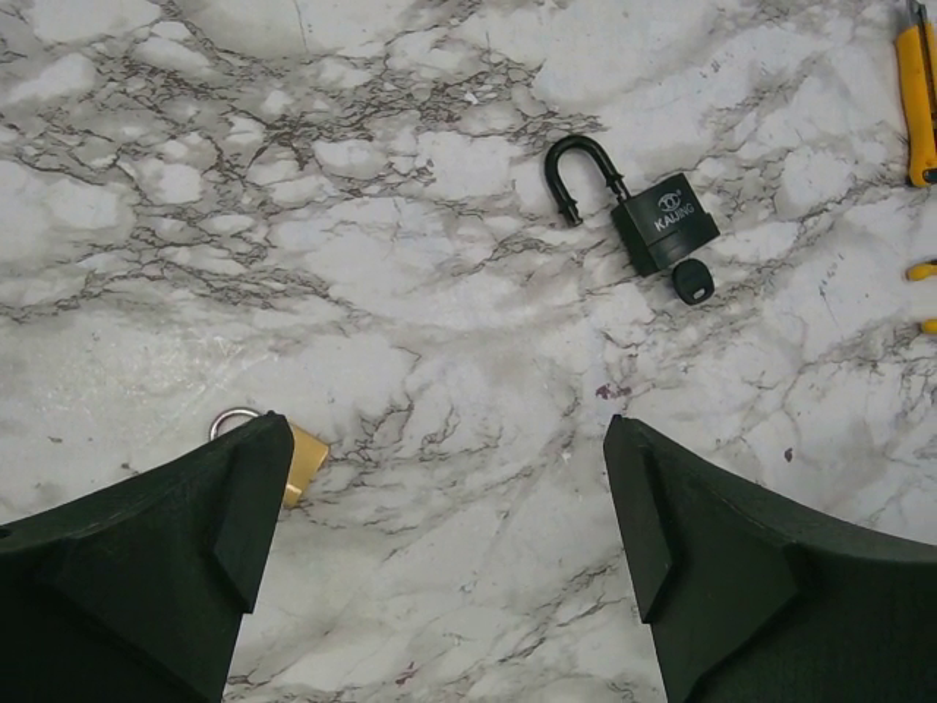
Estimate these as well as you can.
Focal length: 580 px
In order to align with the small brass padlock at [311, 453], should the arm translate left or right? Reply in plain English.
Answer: To bring the tool in line with the small brass padlock at [311, 453], nudge it left.
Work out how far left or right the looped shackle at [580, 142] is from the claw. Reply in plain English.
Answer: Centering the tool tip on the looped shackle at [580, 142] calls for a sideways translation of 0.073 meters right.
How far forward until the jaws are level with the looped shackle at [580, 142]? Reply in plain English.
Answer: The looped shackle at [580, 142] lies ahead of the gripper tips, along the gripper axis, by 0.248 meters.
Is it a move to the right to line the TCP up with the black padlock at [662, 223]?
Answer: Yes.
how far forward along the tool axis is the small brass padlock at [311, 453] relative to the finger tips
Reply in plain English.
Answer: Along the gripper's pointing direction, the small brass padlock at [311, 453] lies ahead of the fingertips by 0.072 meters.
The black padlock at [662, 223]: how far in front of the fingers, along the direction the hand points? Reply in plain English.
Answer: The remaining forward travel before the fingers are even with the black padlock at [662, 223] is 0.205 meters.
